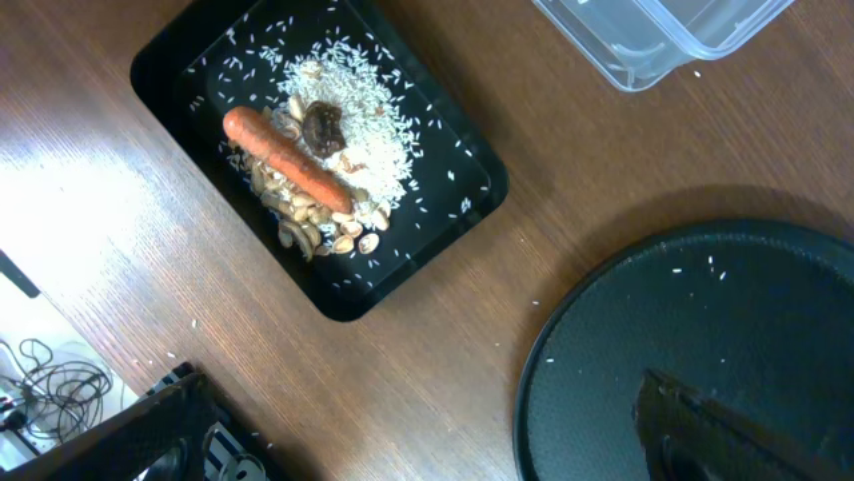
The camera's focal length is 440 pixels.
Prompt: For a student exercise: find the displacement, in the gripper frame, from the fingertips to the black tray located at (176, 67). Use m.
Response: left 0.213 metres, up 0.044 metres, forward 0.319 metres

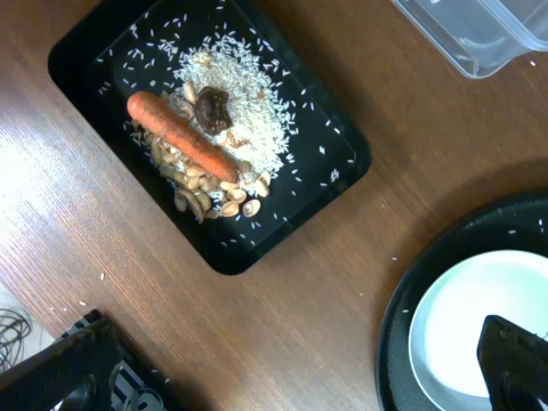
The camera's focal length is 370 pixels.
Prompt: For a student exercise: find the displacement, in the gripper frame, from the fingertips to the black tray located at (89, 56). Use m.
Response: left 0.211 metres, up 0.045 metres, forward 0.320 metres

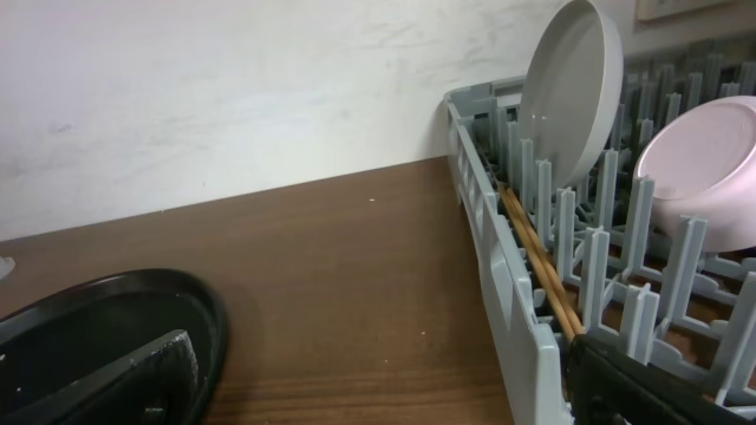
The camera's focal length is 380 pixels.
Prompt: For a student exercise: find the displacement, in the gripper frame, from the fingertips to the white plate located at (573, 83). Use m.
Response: right 0.193 metres, up 0.030 metres, forward 0.323 metres

